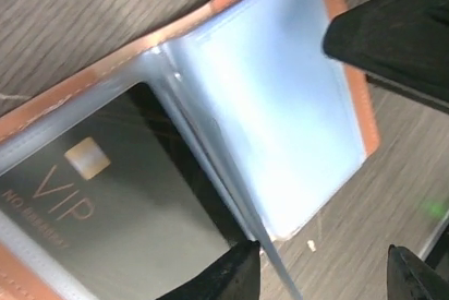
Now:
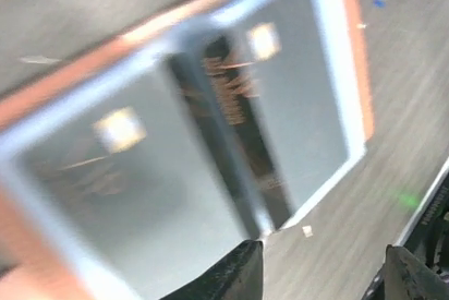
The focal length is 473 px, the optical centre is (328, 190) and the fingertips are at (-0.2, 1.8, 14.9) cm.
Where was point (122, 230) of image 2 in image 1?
[97, 251]
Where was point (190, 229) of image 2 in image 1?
[169, 247]
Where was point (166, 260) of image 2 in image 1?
[146, 277]
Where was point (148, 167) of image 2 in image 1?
[118, 190]
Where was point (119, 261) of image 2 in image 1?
[96, 280]
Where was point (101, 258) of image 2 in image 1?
[78, 277]
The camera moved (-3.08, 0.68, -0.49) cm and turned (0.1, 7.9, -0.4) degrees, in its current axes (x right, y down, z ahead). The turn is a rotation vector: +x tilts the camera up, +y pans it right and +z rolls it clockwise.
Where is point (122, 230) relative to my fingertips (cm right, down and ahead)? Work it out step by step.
Match in image 1: (97, 251)
Lens distortion: small
With the camera's turn undone = (97, 251) rotated by (-0.1, -7.9, 0.4) degrees = (9, 255)
Shift in x = 9 − 122 = -113 px
Pixels from centre = 9 − 328 = -319 px
Depth = (focal length × move right − pixels from centre × move ahead) / shift = (473 × (-3.08) − (-319) × (-0.49)) / (-113) = (-1456.84 − 156.31) / (-113) = -1613.15 / (-113) = 14.3 cm
Right of the camera = (x − centre x) × depth / focal length = (122 − 328) × 14.3 / 473 = -6.2 cm
Down from the camera = (y − centre y) × depth / focal length = (230 − 190) × 14.3 / 473 = 1.2 cm
From the fingertips = (right, down, depth) − fingertips = (-6.2, 1.2, 14.3) − (-0.2, 1.8, 14.9) = (-6.0, -0.6, -0.6) cm
If I closed now, would that point be between the fingertips? no
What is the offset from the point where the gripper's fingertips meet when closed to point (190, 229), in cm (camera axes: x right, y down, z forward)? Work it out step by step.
Match in image 1: (169, 247)
Lens distortion: small
With the camera's turn undone = (169, 247) rotated by (-0.1, -7.9, 0.4) degrees = (92, 250)
Shift in x = 92 − 190 = -98 px
Pixels from centre = 92 − 328 = -236 px
Depth = (focal length × move right − pixels from centre × move ahead) / shift = (473 × (-3.08) − (-236) × (-0.49)) / (-98) = (-1456.84 − 115.64) / (-98) = -1572.48 / (-98) = 16.0 cm
Right of the camera = (x − centre x) × depth / focal length = (190 − 328) × 16.0 / 473 = -4.7 cm
Down from the camera = (y − centre y) × depth / focal length = (229 − 190) × 16.0 / 473 = 1.3 cm
From the fingertips = (right, down, depth) − fingertips = (-4.7, 1.3, 16.0) − (-0.2, 1.8, 14.9) = (-4.5, -0.5, 1.1) cm
If I closed now, would that point be between the fingertips? maybe
